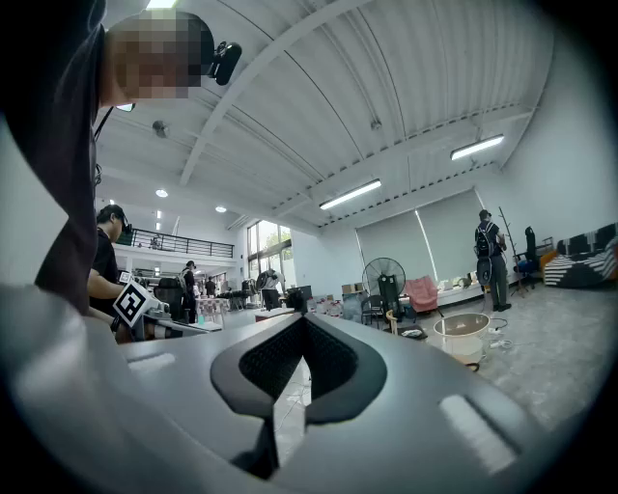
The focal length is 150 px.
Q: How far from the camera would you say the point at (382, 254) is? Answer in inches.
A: 142.5 in.
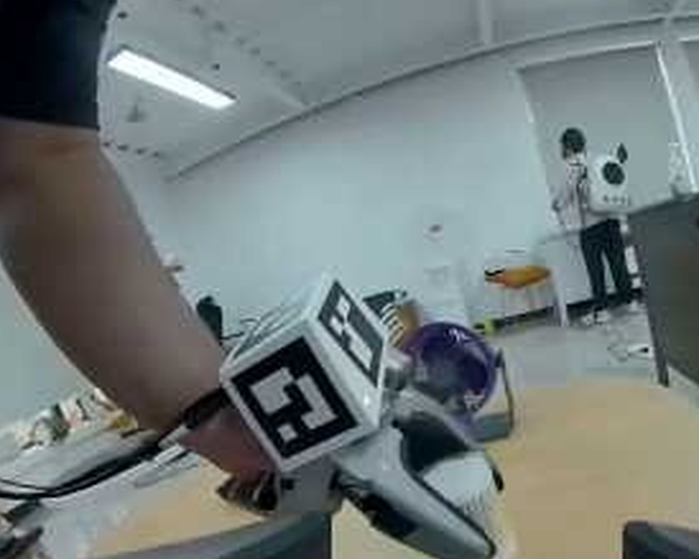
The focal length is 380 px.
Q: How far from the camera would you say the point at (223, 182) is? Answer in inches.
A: 178.6 in.
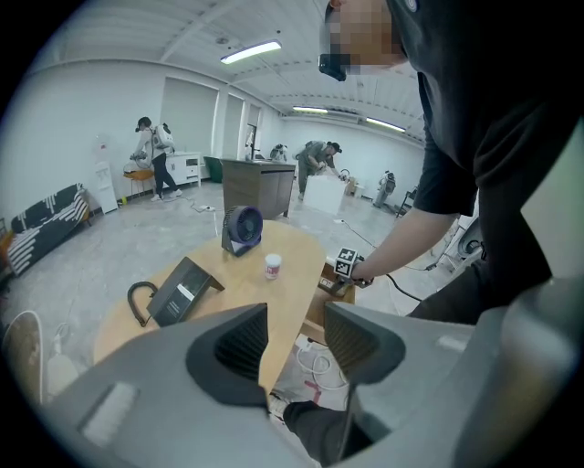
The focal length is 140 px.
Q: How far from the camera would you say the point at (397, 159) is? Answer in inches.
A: 149.9 in.
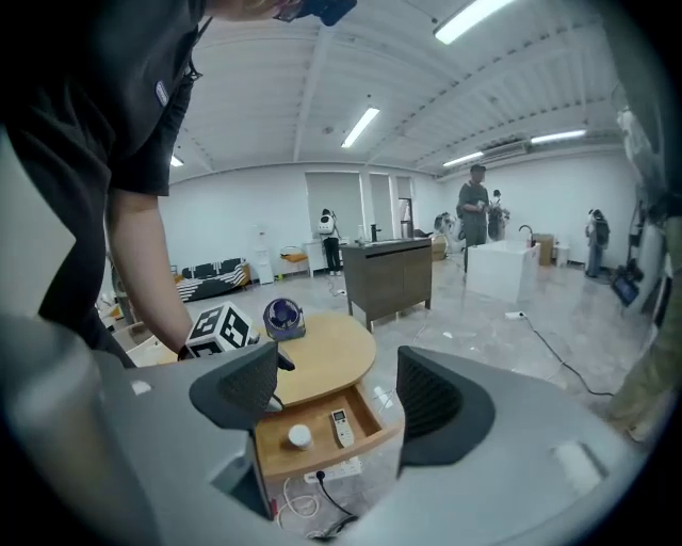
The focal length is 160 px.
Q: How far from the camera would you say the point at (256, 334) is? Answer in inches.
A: 9.6 in.
